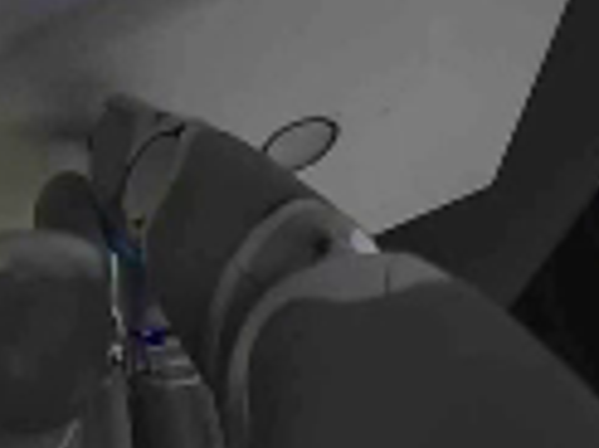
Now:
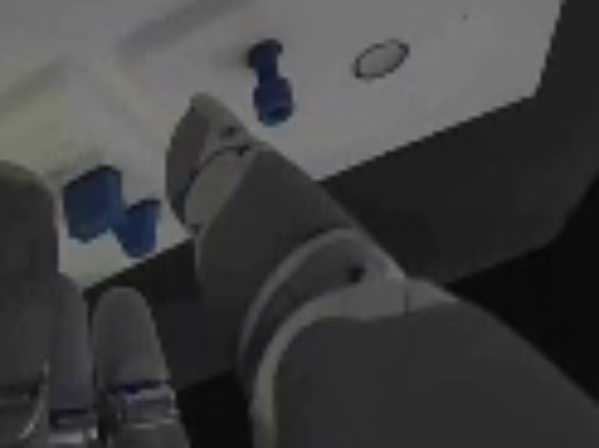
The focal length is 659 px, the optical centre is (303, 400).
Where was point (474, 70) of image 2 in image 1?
[423, 155]
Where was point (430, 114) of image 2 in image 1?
[363, 214]
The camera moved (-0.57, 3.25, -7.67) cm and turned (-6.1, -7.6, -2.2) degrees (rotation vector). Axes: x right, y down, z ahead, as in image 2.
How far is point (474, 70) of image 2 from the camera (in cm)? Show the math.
In image 1: (423, 155)
Lens distortion: too large to triangulate
Depth by eye ≈ 27.4 cm
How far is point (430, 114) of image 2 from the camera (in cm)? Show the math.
In image 1: (363, 214)
Lens distortion: too large to triangulate
Depth by eye ≈ 30.4 cm
